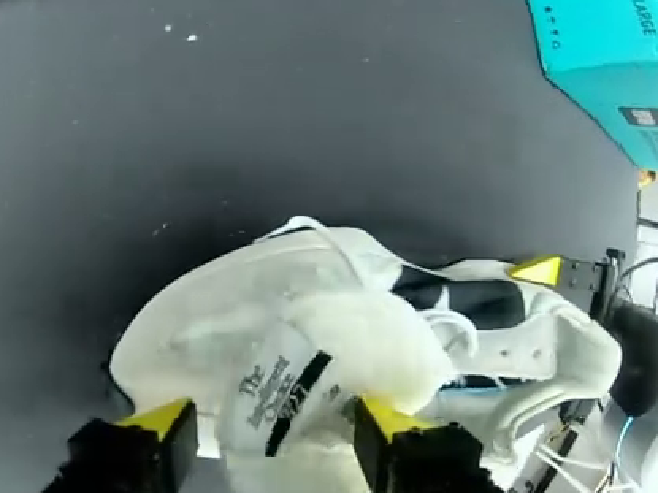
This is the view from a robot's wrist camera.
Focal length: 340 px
- Which of the point at (259, 145) and the point at (460, 217) is at the greater distance from the camera?
= point at (460, 217)
- What is the depth value of the point at (503, 203)? (in centimetres) A rough figure will do.
= 23
- How far is it from the point at (338, 38) over to the point at (340, 244)? (in centimetres) A rough figure will do.
= 12
